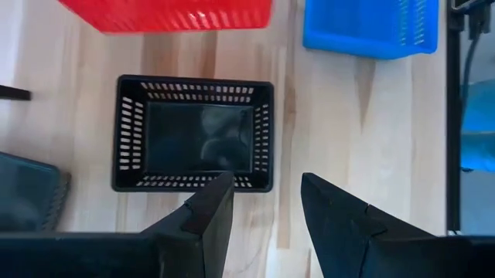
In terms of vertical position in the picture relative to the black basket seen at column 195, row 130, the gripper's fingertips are further down.
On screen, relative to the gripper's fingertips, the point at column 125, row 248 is lower.
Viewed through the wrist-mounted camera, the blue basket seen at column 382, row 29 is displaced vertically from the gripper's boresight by 8.3 centimeters up.
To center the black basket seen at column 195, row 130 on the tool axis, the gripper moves 7.6 centimeters left and 3.6 centimeters down.
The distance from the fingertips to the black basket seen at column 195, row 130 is 21.0 centimeters.
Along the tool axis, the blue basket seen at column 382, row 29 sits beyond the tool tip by 27.7 centimeters.
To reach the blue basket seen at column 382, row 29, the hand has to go right.
